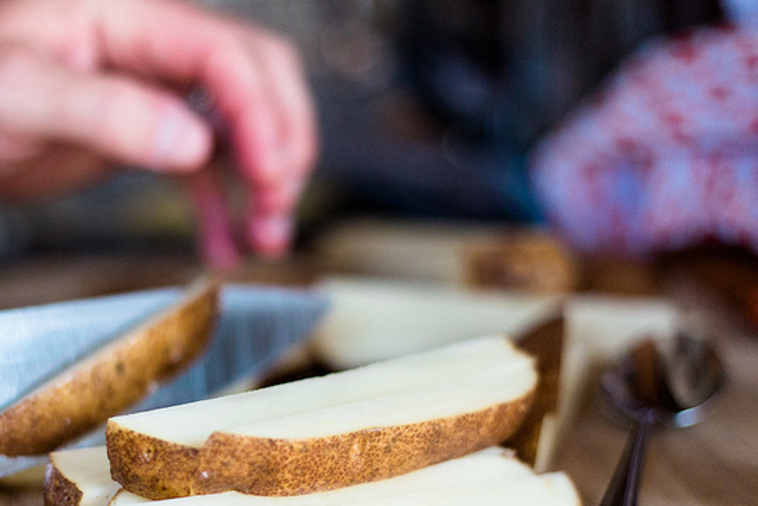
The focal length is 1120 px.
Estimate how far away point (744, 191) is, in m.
0.453
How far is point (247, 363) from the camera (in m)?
0.385
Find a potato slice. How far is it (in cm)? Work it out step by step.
Location: (328, 425)
Opposite edges: (110, 467), (532, 388)
Size in pixels = sqrt((532 - 110)^2 + (467 - 388)^2) = 429 px
Real size: about 11.2 cm
Depth = focal length * real size / size in pixels = 1120 * 11.2 / 429 = 29.2 cm
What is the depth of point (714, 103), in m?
0.446
